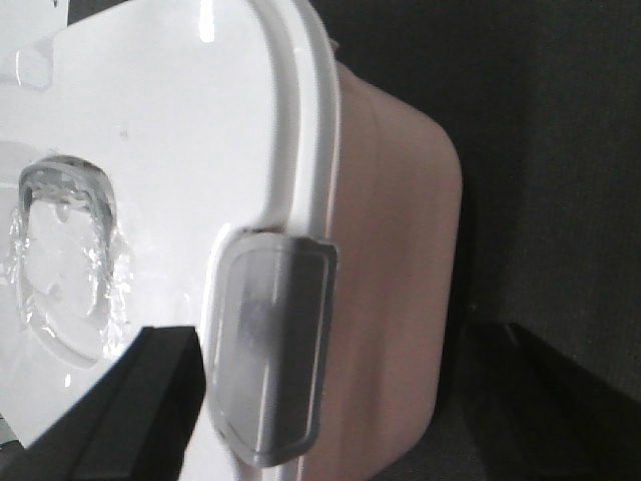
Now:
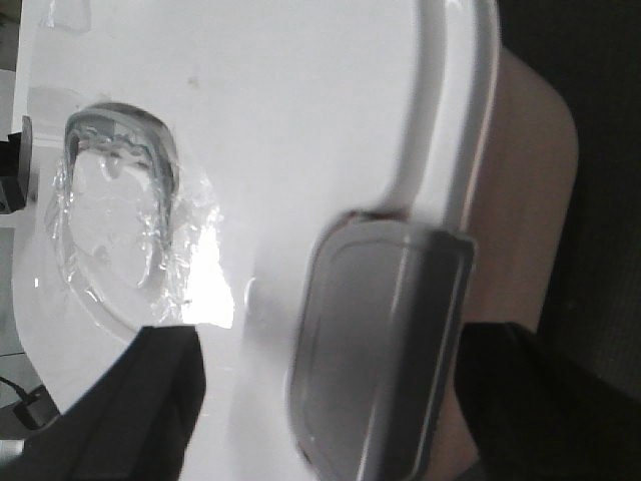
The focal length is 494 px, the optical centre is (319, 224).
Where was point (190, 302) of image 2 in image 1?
[129, 322]
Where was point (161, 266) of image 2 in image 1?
[105, 294]
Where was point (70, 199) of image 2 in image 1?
[26, 245]
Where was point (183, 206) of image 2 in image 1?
[119, 239]
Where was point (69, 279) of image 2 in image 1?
[28, 319]
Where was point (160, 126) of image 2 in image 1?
[99, 173]
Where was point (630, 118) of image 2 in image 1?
[503, 143]
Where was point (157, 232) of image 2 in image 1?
[100, 265]
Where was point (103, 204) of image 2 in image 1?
[55, 246]
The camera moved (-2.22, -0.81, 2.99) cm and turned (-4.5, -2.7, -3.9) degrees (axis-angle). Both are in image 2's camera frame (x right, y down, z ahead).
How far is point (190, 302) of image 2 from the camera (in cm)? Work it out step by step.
Same point in image 1: (129, 322)
Lens distortion: small
Corrected for the turn = (129, 322) rotated by (4.5, 2.7, 3.9) degrees = (153, 269)
Shift in x = 153 − 190 = -37 px
Pixels from centre = 153 − 319 = -166 px
Depth = (focal length × move right − pixels from centre × move ahead) ÷ shift = (494 × (-2.22) − (-166) × 2.99) ÷ (-37) = (-1096.68 − (-496.34)) ÷ (-37) = -600.34 ÷ (-37) = 16.2 cm
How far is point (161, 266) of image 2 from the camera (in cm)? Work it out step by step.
Same point in image 1: (105, 294)
Lens distortion: small
Corrected for the turn = (105, 294) rotated by (4.5, 2.7, 3.9) degrees = (131, 240)
Shift in x = 131 − 161 = -30 px
Pixels from centre = 131 − 319 = -188 px
Depth = (focal length × move right − pixels from centre × move ahead) ÷ shift = (494 × (-2.22) − (-188) × 2.99) ÷ (-30) = (-1096.68 − (-562.12)) ÷ (-30) = -534.56 ÷ (-30) = 17.8 cm
